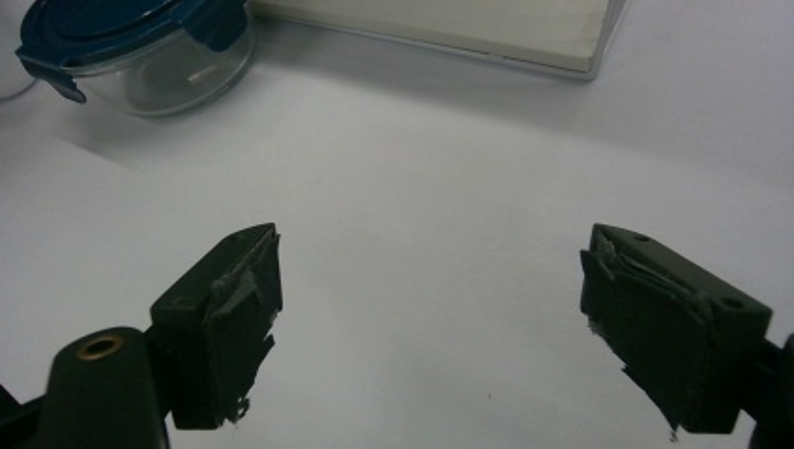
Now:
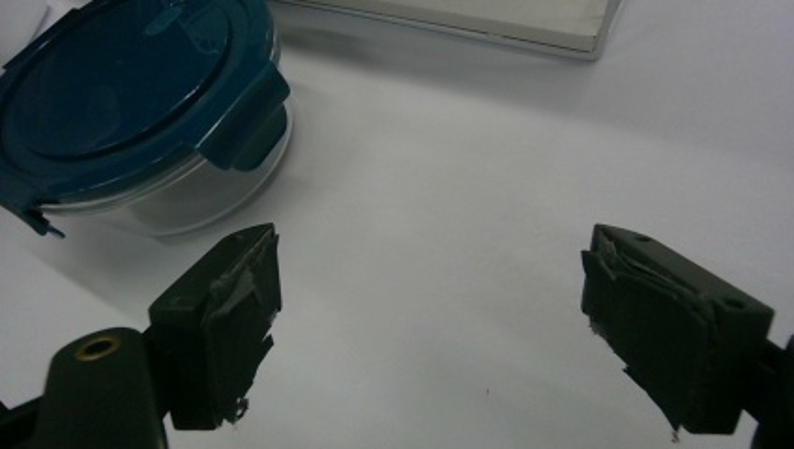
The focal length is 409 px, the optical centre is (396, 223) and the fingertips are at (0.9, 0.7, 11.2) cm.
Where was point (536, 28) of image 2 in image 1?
[534, 50]
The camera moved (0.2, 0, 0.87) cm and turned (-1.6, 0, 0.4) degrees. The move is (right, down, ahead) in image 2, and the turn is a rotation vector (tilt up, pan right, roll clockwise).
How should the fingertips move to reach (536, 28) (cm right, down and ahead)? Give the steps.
Same point in image 1: (534, 50)
Lens distortion: small
With the camera's turn undone = (534, 50) rotated by (1.6, 0, -0.4) degrees = (534, 35)
Parallax in y = 35 - 28 = 7 px, too small to triangulate
Depth by eye ≈ 22.6 cm
Right of the camera = (x - centre x) · depth / focal length = (536 - 396) · 22.6 / 409 = 7.7 cm
Down from the camera = (y - centre y) · depth / focal length = (28 - 223) · 22.6 / 409 = -10.8 cm
Offset = (right, down, depth) - fingertips = (7.7, -10.8, 22.6) - (0.9, 0.7, 11.2) = (6.8, -11.5, 11.4) cm
Between the fingers? no
